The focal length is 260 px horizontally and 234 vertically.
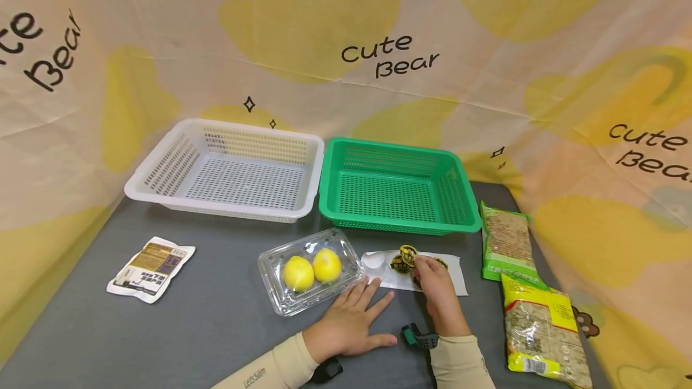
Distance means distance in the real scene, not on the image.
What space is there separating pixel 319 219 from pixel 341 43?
0.412 m

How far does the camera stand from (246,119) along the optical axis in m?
0.626

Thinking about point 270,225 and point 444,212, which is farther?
point 444,212

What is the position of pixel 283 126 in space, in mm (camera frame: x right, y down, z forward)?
(-166, -189, 640)

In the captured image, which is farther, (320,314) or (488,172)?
(488,172)

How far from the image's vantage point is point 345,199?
0.661 m

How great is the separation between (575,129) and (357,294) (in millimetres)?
635

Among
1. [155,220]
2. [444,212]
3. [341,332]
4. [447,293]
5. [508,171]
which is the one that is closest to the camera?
[341,332]

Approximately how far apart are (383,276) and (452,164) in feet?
1.228

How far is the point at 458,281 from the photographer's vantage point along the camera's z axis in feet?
1.858

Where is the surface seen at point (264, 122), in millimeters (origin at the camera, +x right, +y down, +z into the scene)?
(-213, -196, 634)

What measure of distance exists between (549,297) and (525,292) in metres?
0.050

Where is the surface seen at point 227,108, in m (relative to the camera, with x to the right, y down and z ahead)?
(-0.283, -0.222, 0.593)

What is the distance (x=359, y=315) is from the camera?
45.7 centimetres

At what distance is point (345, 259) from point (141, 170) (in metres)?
0.451

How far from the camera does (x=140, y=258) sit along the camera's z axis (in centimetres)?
49.2

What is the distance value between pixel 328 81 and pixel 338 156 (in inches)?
8.07

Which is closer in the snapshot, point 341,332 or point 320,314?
point 341,332

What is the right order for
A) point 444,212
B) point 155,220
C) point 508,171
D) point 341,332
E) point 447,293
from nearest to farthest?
point 341,332
point 447,293
point 155,220
point 444,212
point 508,171

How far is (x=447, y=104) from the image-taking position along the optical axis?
1.947 feet

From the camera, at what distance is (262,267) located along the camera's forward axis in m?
0.460

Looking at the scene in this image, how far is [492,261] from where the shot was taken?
23.10 inches

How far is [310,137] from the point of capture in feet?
2.131
